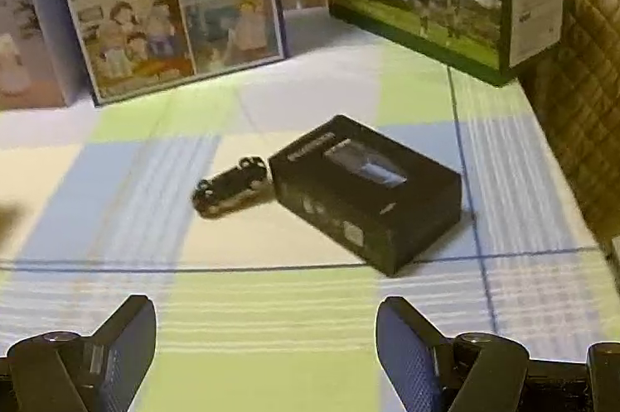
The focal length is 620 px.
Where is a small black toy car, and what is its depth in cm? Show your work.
Location: (230, 185)
Edges: (194, 207), (268, 170)
Size in the image = √((268 − 194)² + (207 − 170)²) = 83 px
True size ≈ 6.7 cm
Distance from the camera = focal length × true size / size in the image = 620 × 6.7 / 83 = 50.0 cm
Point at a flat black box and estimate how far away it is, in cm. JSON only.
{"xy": [367, 194], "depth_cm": 42.8}
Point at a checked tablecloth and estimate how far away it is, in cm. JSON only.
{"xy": [267, 309], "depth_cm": 41.6}
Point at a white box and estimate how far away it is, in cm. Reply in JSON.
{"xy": [2, 26], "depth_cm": 62.8}
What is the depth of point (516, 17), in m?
0.557
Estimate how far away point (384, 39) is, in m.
0.707
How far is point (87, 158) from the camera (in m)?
0.597
